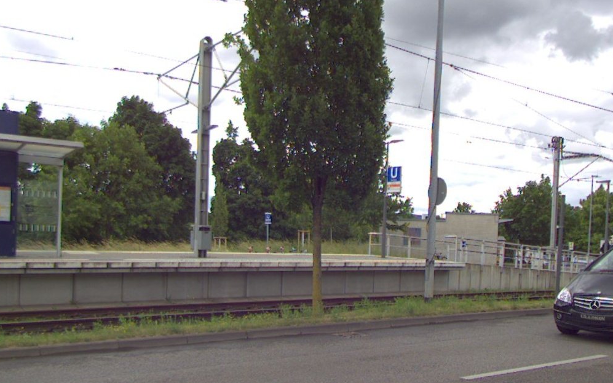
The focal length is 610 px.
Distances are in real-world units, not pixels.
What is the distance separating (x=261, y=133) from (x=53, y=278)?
6590 mm

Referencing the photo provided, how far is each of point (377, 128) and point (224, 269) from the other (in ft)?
23.3

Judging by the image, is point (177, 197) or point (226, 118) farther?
point (177, 197)

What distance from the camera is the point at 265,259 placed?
54.8 ft

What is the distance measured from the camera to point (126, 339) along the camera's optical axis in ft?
26.4

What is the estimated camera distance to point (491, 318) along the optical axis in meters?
11.8

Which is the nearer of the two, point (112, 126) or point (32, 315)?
point (32, 315)

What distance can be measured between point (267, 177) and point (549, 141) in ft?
105

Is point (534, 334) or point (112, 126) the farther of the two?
point (112, 126)

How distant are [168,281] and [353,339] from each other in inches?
317

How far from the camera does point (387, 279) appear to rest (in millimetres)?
20326

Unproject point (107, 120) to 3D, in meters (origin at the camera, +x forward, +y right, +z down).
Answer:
(36.76, -12.04, -4.10)

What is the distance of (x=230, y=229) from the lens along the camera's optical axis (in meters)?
45.7

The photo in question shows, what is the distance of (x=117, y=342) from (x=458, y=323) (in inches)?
240

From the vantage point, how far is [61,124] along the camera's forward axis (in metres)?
37.6

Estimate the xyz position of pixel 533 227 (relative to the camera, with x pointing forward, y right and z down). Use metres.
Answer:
(49.91, 18.56, 2.84)

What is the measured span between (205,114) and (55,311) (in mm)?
7983

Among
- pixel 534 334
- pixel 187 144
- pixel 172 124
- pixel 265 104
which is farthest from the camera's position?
pixel 187 144

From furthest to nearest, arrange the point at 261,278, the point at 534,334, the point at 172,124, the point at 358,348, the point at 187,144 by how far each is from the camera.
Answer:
the point at 187,144
the point at 172,124
the point at 261,278
the point at 534,334
the point at 358,348

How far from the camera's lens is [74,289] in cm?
1434

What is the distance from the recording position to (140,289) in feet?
50.3

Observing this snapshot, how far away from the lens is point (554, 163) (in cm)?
3989

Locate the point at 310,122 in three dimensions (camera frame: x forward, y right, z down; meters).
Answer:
(10.70, 0.07, -1.15)
